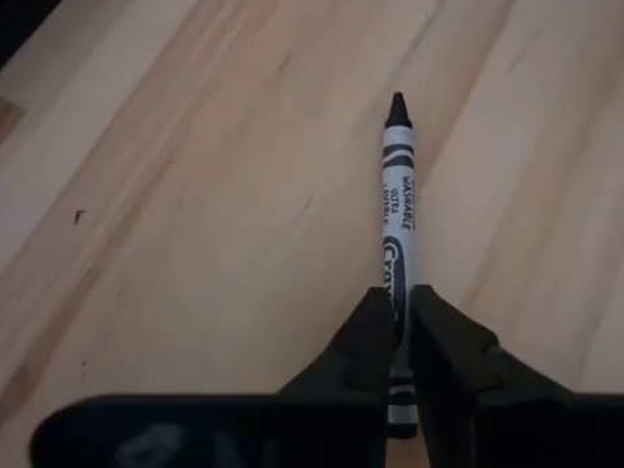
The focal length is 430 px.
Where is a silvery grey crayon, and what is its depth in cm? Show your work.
Location: (399, 165)
Endpoints: (397, 93), (401, 437)
Size in pixels = √((401 − 397)² + (437 − 93)²) = 344 px
Real size ≈ 8.7 cm
Depth = focal length × real size ÷ size in pixels = 430 × 8.7 ÷ 344 = 10.9 cm
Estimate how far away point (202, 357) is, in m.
0.104
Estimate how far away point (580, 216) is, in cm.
11.2
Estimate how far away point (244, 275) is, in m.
0.108
